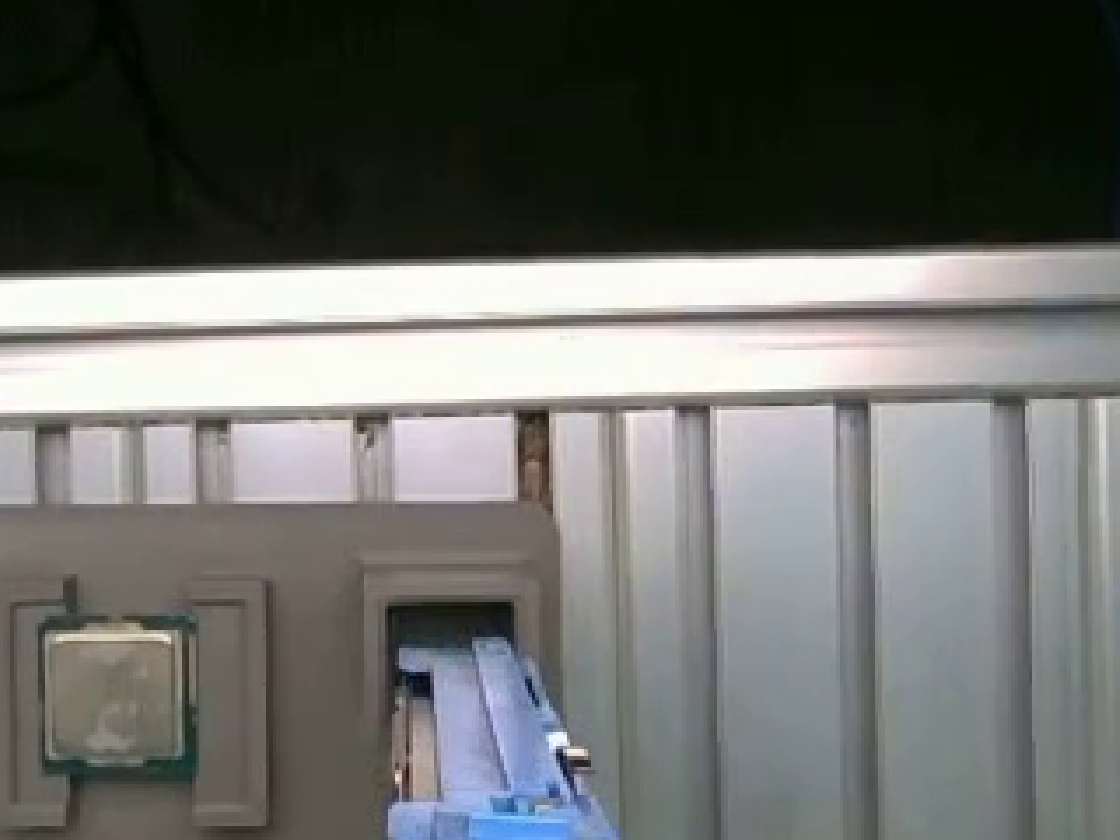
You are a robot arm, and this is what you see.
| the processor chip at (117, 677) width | 0.034 m |
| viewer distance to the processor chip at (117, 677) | 0.324 m |
